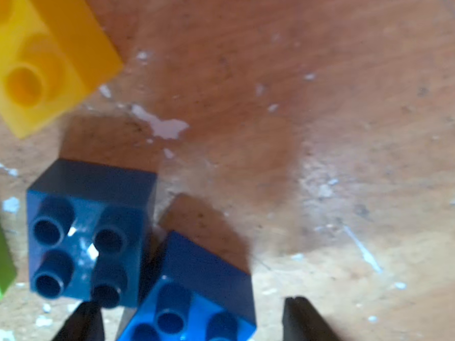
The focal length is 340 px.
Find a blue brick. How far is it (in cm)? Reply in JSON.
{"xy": [90, 203], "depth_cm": 8.9}
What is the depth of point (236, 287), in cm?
10.5
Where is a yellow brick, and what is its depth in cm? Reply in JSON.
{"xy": [19, 26], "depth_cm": 6.8}
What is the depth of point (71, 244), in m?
0.094
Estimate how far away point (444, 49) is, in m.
0.090
